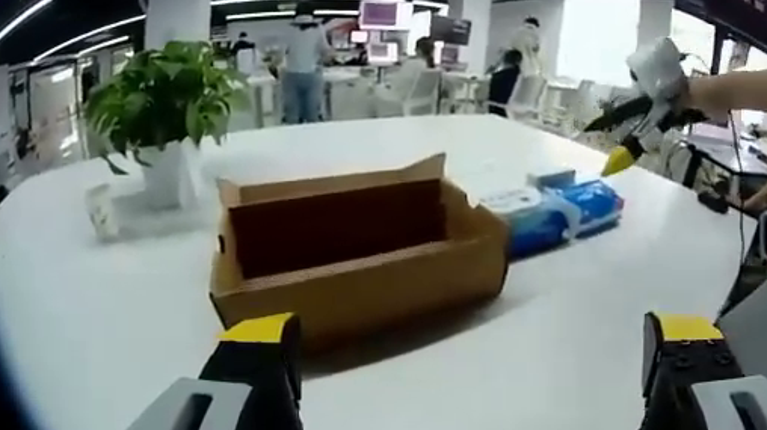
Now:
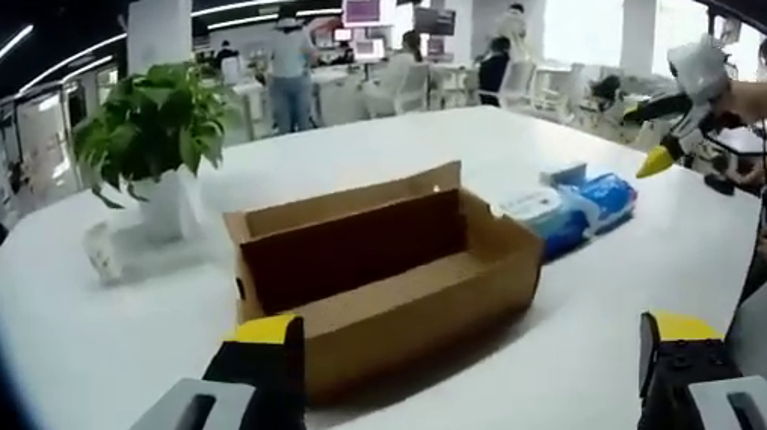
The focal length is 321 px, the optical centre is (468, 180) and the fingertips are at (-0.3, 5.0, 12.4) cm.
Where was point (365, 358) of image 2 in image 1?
[329, 317]
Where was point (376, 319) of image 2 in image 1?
[341, 277]
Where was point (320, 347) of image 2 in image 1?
[285, 297]
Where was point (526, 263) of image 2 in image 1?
[492, 248]
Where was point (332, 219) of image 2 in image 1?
[317, 194]
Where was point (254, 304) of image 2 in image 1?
[234, 260]
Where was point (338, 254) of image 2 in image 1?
[320, 226]
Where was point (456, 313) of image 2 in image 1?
[423, 288]
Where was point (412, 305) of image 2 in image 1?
[376, 270]
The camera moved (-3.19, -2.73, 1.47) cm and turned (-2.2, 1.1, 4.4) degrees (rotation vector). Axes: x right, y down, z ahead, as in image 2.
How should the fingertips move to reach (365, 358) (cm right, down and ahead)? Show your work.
Match in image 1: (329, 317)
Lens distortion: too large to triangulate
Depth ≈ 22.3 cm
Right of the camera ≈ -8.5 cm
Down from the camera ≈ 14.6 cm
From the fingertips = (right, down, depth) - fingertips = (-8.5, 14.6, 22.3) - (-0.3, 5.0, 12.4) = (-8.2, 9.6, 9.9) cm
If I closed now, would that point be between the fingertips? no
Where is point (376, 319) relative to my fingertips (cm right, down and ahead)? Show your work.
Match in image 1: (341, 277)
Lens distortion: large, but it mostly cancels out here
Corrected for the turn = (341, 277) rotated by (2.2, -1.1, -4.4) degrees = (343, 274)
Shift in y = 274 - 319 = -45 px
Pixels from centre = 274 - 180 = 94 px
Depth = (focal length × move down - pixels from centre × move ahead) / shift = (321 × (-2.73) - 94 × 1.47) / (-45) = (-876.33 - 138.18) / (-45) = -1014.51 / (-45) = 22.5 cm
Right of the camera ≈ -7.1 cm
Down from the camera ≈ 10.7 cm
From the fingertips = (right, down, depth) - fingertips = (-7.1, 10.7, 22.5) - (-0.3, 5.0, 12.4) = (-6.8, 5.7, 10.1) cm
If I closed now, would that point be between the fingertips? no
